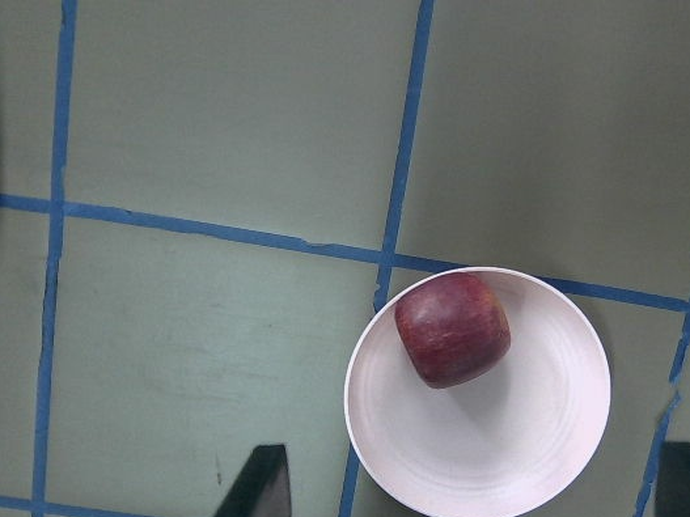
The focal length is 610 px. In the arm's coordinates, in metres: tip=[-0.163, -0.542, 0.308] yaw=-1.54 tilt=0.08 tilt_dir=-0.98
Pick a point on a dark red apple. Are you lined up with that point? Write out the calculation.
Dark red apple: at (452, 326)
Going straight down, the gripper lands at: (428, 312)
Offset right in the image ≈ 0.015 m
Offset up in the image ≈ -0.008 m
Image right, in the arm's axes = (cos(yaw), sin(yaw)) = (cos(-1.54), sin(-1.54)) = (0.031, -1.000)
Image up, in the arm's axes = (-sin(yaw), cos(yaw)) = (1.000, 0.031)
Move = offset right · image right + offset up · image up = 0.015 · (0.031, -1.000) + (-0.008) · (1.000, 0.031) = (-0.008, -0.015) m
Goal = tip + move = (-0.163, -0.542) + (-0.008, -0.015) = (-0.171, -0.557) m
Length of the move = √((-0.008)² + (-0.015)²) = 0.017 m
Lined up (within 0.02 m)? 0.017 < 0.02, so yes
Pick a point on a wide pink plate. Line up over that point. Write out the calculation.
Wide pink plate: at (478, 450)
Going straight down, the gripper lands at: (428, 312)
Offset right in the image ≈ 0.040 m
Offset up in the image ≈ -0.123 m
Image right, in the arm's axes = (cos(yaw), sin(yaw)) = (cos(-1.54), sin(-1.54)) = (0.031, -1.000)
Image up, in the arm's axes = (-sin(yaw), cos(yaw)) = (1.000, 0.031)
Move = offset right · image right + offset up · image up = 0.040 · (0.031, -1.000) + (-0.123) · (1.000, 0.031) = (-0.122, -0.044) m
Goal = tip + move = (-0.163, -0.542) + (-0.122, -0.044) = (-0.285, -0.586) m
Length of the move = √((-0.122)² + (-0.044)²) = 0.130 m
Lined up already (within 0.02 m)? 0.130 ≥ 0.02, so no
